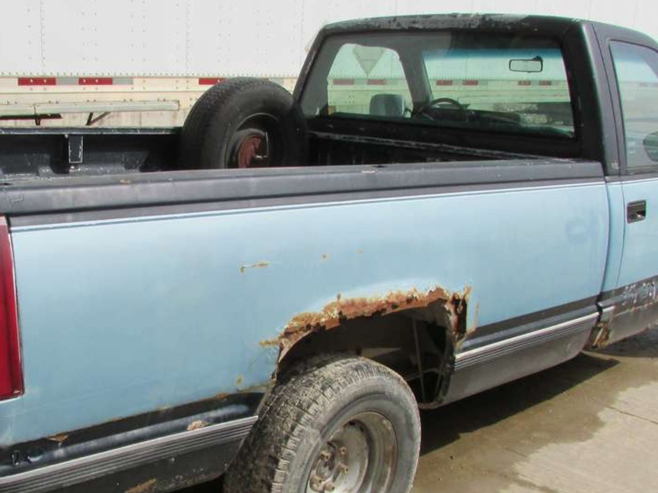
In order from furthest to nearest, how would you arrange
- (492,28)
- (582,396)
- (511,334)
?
(582,396) → (492,28) → (511,334)

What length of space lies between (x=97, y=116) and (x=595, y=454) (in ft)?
15.8

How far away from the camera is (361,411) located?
9.20 feet

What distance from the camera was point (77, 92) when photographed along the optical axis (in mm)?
6352

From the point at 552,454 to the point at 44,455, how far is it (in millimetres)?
2720

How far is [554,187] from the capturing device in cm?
348

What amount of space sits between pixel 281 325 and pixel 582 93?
2.04 metres

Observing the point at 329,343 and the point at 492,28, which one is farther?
the point at 492,28

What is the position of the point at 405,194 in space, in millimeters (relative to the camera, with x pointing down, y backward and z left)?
(-169, -2834, -247)

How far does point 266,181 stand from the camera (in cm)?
240

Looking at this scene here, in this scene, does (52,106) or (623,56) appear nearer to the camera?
(623,56)

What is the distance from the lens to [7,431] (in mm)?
1929

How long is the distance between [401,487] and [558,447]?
4.50ft

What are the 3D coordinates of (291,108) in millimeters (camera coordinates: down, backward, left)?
(-715, -4448, 199)

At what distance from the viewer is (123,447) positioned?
7.09 feet

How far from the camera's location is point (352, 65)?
471cm

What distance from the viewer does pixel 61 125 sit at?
6829 millimetres

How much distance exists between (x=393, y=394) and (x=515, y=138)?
5.50 ft

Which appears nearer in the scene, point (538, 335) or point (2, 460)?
point (2, 460)

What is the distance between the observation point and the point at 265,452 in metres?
2.54

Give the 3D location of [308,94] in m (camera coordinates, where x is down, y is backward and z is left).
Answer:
(-0.86, -4.87, 0.12)

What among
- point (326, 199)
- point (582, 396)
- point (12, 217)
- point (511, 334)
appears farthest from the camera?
point (582, 396)

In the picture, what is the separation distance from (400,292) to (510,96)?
1.68 meters
